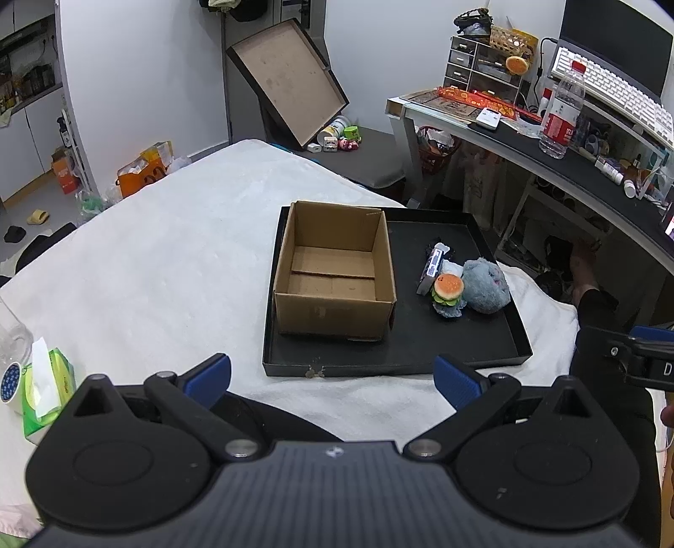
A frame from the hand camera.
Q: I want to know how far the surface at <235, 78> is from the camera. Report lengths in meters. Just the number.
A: 1.383
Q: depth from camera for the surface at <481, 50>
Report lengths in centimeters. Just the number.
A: 57.0
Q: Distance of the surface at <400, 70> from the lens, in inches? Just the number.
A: 34.4
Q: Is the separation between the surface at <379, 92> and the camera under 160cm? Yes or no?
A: yes
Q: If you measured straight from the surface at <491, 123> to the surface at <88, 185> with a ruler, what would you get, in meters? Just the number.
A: 1.808
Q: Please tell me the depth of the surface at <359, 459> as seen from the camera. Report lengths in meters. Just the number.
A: 0.056
